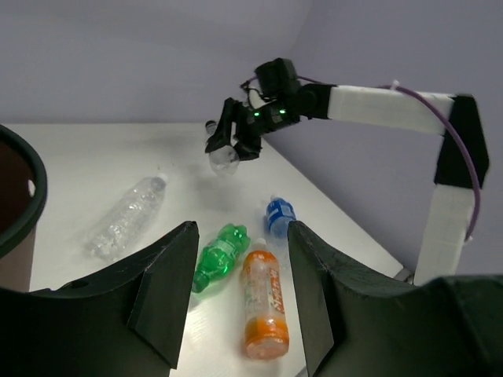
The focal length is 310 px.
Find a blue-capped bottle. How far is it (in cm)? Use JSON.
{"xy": [280, 214], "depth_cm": 66.8}
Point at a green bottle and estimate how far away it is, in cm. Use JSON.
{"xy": [218, 257], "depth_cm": 50.3}
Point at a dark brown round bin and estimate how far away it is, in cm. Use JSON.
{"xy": [21, 166], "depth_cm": 25.9}
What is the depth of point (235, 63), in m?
0.91
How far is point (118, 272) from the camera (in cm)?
8.4
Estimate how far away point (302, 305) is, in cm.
11.0
